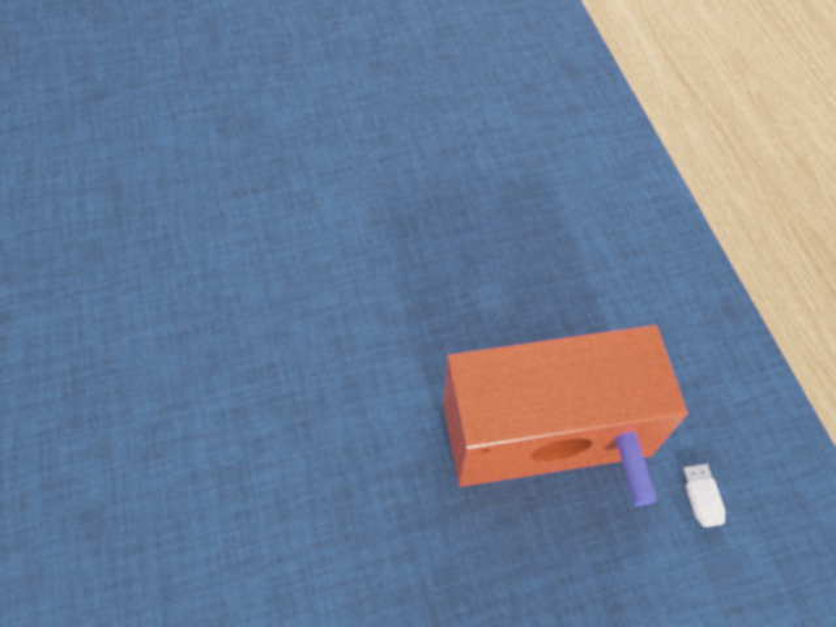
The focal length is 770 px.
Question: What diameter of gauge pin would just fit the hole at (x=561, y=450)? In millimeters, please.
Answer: 34

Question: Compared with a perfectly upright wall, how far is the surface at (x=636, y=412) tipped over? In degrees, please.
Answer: 90

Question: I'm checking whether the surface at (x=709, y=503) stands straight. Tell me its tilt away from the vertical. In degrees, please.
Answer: 90

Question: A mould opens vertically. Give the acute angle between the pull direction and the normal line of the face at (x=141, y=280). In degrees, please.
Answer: 0

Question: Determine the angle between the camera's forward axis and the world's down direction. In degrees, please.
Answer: 29

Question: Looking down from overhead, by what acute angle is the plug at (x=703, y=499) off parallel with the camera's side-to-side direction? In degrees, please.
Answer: 81

